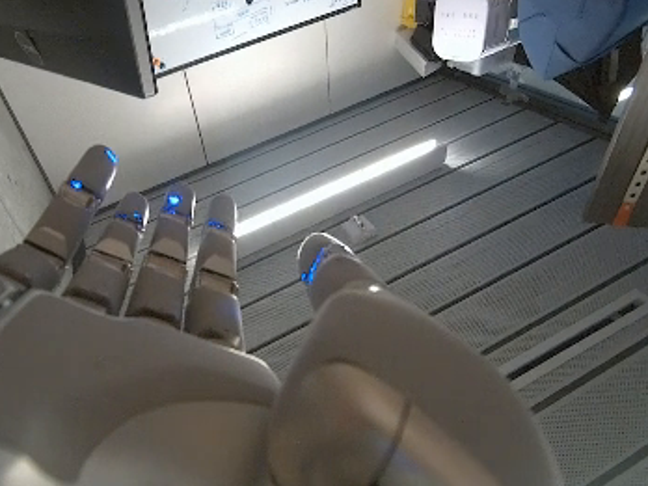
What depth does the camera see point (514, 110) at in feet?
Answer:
8.4 ft
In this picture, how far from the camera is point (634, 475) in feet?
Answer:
4.2 ft
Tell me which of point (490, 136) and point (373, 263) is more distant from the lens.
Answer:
Point (490, 136)
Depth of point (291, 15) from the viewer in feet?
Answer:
6.5 ft
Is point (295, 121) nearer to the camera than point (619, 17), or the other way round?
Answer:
Point (619, 17)
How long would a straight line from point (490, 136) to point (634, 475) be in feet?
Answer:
5.1 ft
